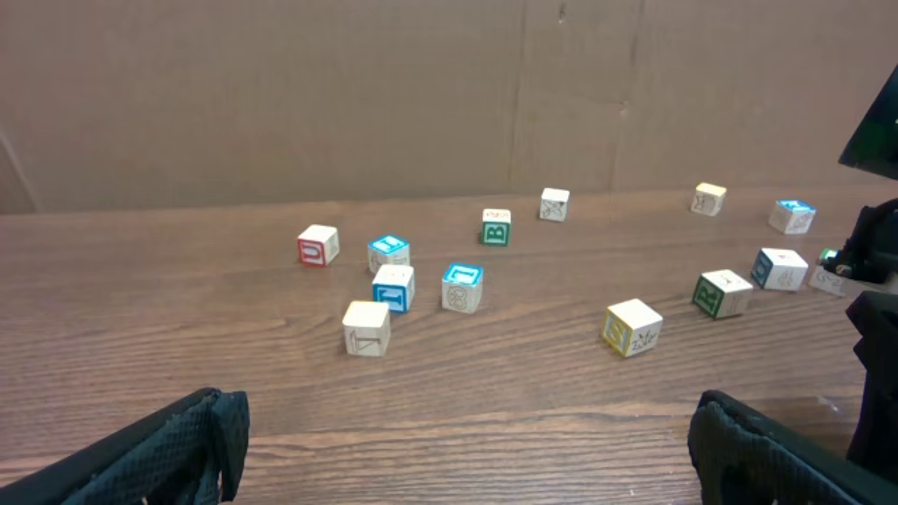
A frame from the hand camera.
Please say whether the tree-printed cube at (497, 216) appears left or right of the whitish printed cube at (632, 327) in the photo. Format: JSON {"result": "left"}
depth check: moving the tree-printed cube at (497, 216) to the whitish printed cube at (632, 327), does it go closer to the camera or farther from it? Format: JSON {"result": "closer"}
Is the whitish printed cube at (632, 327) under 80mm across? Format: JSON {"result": true}
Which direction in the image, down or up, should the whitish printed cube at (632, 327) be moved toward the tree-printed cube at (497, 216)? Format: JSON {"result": "up"}
